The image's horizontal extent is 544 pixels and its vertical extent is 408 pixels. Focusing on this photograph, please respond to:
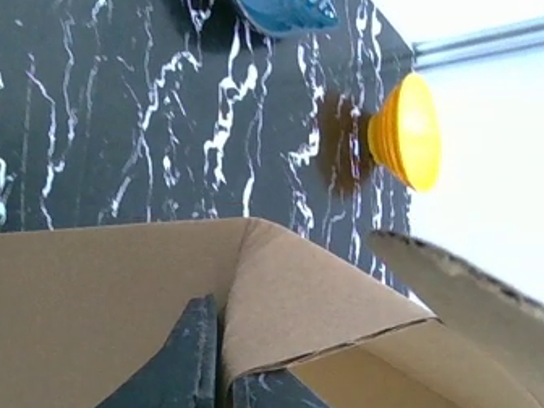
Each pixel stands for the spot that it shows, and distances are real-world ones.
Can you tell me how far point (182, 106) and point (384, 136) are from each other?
11.43 inches

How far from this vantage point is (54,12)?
343 millimetres

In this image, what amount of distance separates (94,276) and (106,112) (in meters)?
0.222

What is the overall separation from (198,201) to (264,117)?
11.5 centimetres

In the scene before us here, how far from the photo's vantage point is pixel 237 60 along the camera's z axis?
49.1cm

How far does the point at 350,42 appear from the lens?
2.203 feet

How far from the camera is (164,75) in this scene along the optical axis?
416 millimetres

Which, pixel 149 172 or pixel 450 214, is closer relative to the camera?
pixel 149 172

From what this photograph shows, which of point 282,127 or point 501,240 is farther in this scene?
point 501,240

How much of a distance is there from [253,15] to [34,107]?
210 mm

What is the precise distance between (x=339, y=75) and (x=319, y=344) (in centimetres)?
55.9

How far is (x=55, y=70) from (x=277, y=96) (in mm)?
232

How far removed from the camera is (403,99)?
680 millimetres

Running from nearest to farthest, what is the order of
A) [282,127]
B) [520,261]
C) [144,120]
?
[144,120], [282,127], [520,261]

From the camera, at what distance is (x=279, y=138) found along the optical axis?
21.04 inches

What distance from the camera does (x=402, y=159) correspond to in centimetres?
64.1

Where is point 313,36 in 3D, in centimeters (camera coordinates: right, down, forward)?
(3.8, -15.6, 60.1)

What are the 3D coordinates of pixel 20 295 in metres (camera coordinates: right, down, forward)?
(-0.075, 0.027, 0.182)

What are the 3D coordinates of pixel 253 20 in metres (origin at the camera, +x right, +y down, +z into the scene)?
(-0.014, -0.131, 0.459)

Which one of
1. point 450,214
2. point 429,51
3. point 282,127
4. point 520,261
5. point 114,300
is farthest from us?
point 429,51

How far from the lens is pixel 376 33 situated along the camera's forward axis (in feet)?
2.411

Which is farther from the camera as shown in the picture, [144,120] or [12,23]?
[144,120]

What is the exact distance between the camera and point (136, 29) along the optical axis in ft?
1.303
